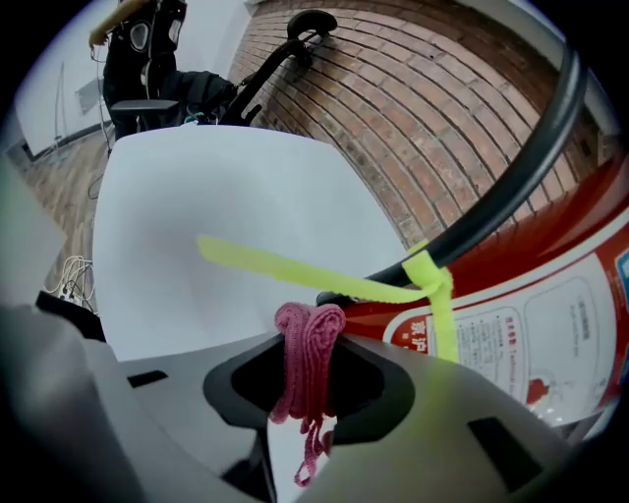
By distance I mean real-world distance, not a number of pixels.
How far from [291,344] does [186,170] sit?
0.864 ft

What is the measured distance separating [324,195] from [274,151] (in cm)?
14.5

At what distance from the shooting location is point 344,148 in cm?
43.8

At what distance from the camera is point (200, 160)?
17.9 cm

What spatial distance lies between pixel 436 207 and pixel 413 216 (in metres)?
0.069

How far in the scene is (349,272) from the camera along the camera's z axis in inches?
9.57

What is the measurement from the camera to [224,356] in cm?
6.1

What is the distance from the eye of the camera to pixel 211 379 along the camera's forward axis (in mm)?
43

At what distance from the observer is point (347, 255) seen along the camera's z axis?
10.07 inches

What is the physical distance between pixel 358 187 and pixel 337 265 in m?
0.296

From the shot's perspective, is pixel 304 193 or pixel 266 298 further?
pixel 304 193

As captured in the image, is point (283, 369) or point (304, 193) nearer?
point (283, 369)

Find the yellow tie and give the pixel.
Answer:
(433, 285)

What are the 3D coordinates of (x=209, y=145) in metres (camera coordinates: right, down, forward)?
(-0.178, -0.203, 0.195)

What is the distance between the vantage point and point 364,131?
1.204 feet

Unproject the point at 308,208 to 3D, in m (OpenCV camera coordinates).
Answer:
(-0.004, -0.090, 0.253)

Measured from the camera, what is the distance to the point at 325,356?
0.274 feet

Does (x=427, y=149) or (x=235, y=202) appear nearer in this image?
(x=235, y=202)
